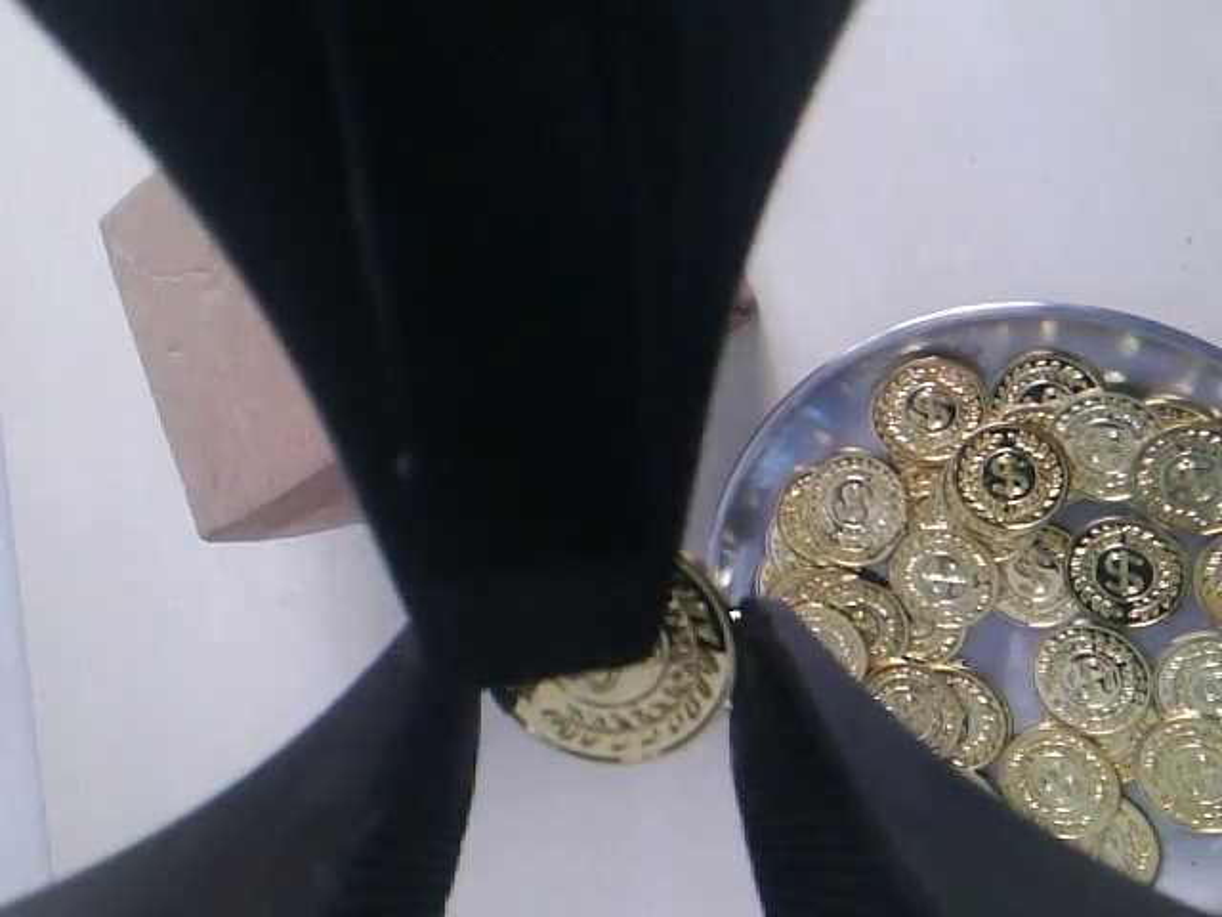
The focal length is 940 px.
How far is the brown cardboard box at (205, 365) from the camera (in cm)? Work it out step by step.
True size ≈ 14.0 cm
Edges: (126, 197), (287, 537)
Size in the image = √((287 - 126)² + (537 - 197)²) = 376 px
Distance from the camera = focal length · true size / size in the image = 940 · 14.0 / 376 = 35.0 cm
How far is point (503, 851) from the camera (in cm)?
40.0
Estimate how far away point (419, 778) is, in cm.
8.5
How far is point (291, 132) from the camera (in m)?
0.06
